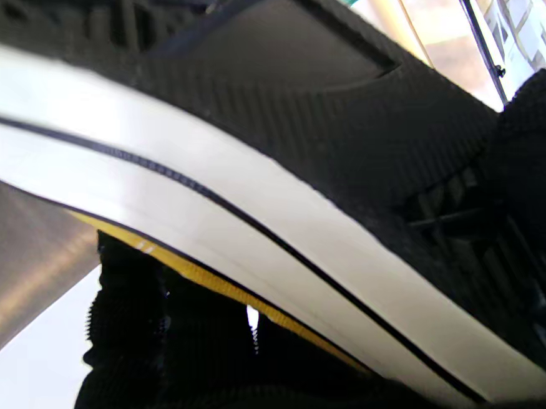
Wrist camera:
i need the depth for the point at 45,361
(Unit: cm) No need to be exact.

Close to 37 cm.

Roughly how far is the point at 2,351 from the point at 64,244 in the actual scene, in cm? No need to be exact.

Straight line: 12 cm.

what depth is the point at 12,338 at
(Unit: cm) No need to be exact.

Its depth is about 36 cm.

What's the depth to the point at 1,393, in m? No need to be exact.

About 0.34 m from the camera.

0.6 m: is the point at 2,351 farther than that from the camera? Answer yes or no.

no

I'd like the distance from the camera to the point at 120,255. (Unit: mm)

Looks like 94 mm.

